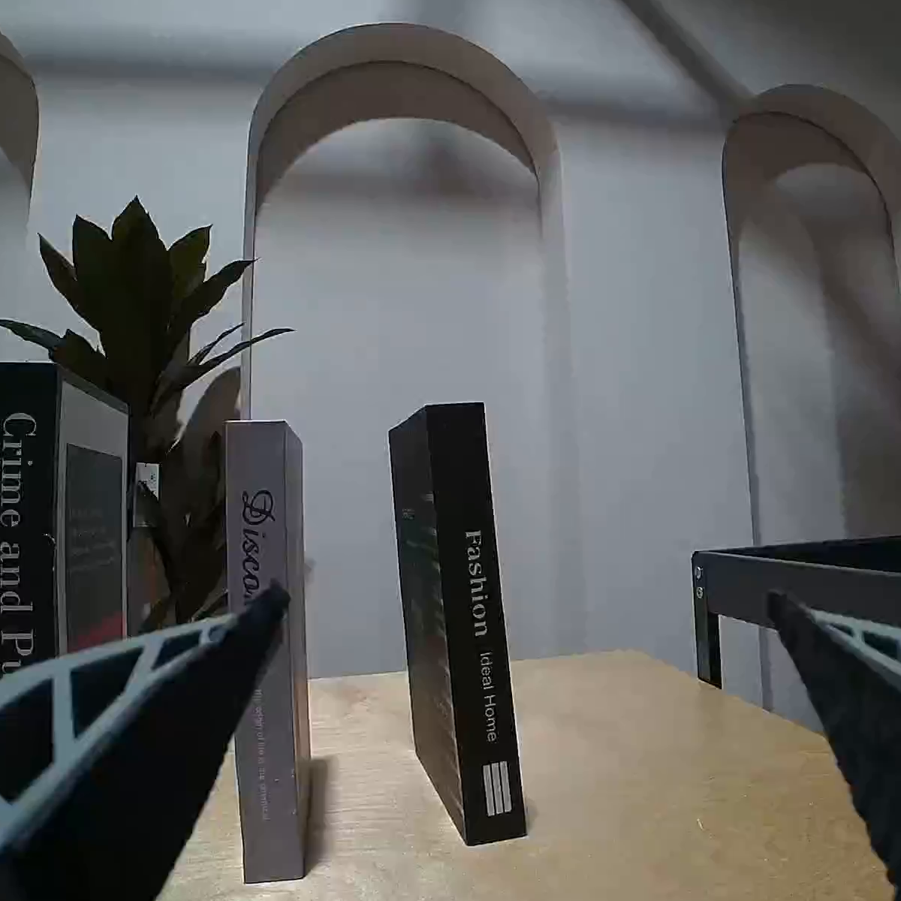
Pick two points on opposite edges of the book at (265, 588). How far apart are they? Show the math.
True size ≈ 23.8 cm
Edges: (261, 421), (273, 880)
Apparent size = √((273 − 261)² + (880 − 421)²) = 459 px
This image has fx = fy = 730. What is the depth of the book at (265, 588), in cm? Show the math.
Distance from the camera = focal length × true size / apparent size = 730 × 23.8 / 459 = 37.9 cm
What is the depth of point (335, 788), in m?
0.48
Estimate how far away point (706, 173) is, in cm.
205.8
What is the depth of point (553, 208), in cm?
198.7
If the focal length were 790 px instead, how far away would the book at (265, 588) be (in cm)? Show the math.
Distance from the camera = focal length × true size / apparent size = 790 × 23.8 / 459 = 41.0 cm
